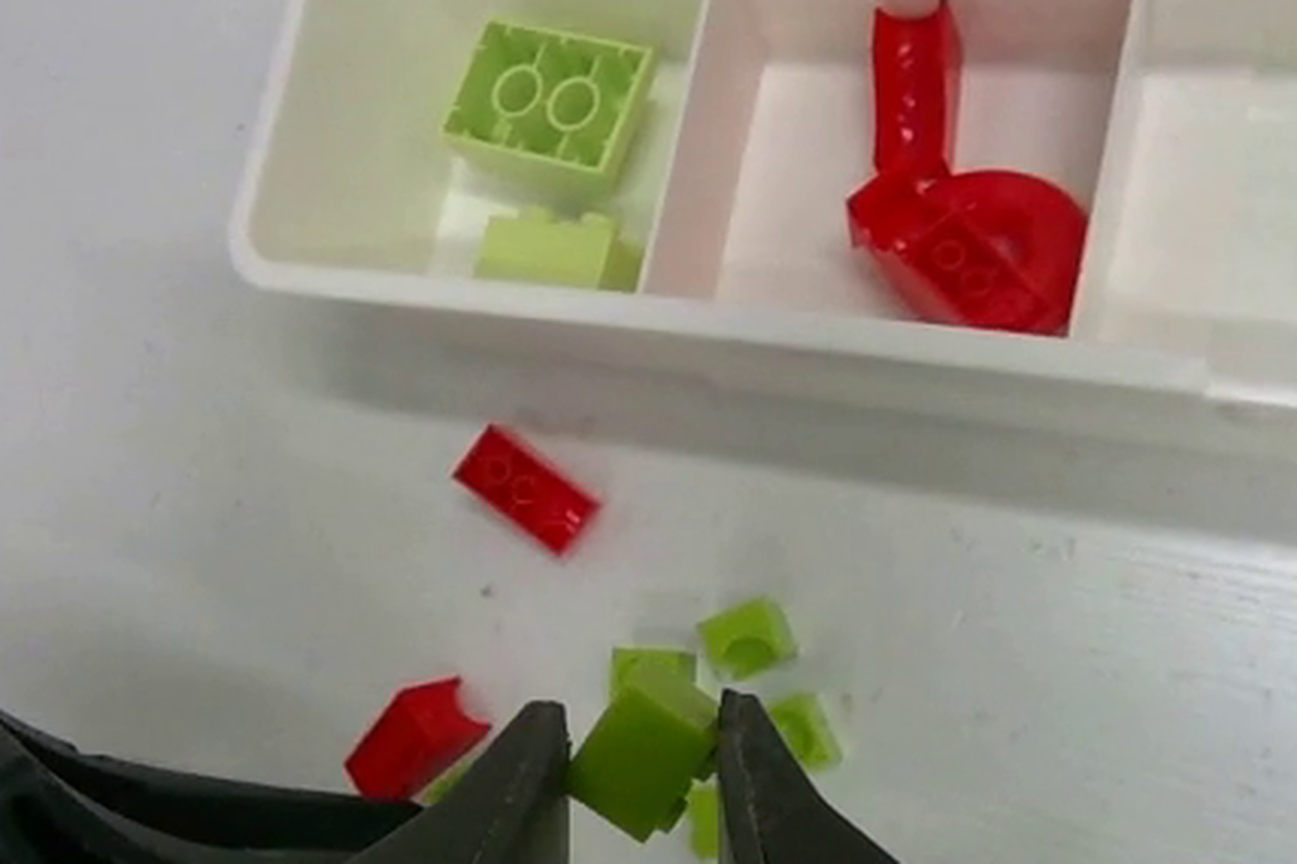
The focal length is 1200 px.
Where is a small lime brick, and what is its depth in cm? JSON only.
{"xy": [746, 638], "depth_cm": 25.5}
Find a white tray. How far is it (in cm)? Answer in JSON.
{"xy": [1183, 22], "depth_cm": 23.9}
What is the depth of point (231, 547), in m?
0.32
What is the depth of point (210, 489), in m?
0.33
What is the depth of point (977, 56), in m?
0.27
